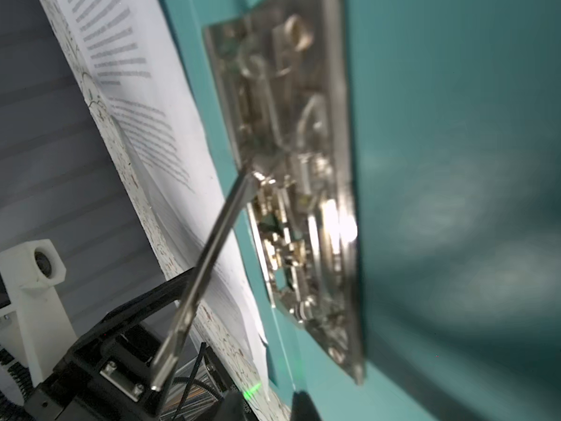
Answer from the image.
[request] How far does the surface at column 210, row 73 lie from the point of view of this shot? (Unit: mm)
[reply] 93 mm
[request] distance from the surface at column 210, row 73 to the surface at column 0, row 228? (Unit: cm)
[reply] 52.0 cm
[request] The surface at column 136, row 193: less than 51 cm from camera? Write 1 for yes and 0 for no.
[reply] 1
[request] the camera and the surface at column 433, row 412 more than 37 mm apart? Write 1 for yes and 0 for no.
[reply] 1
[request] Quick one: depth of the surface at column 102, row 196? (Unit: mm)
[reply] 511 mm
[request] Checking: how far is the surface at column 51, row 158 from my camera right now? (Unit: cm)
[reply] 45.0 cm
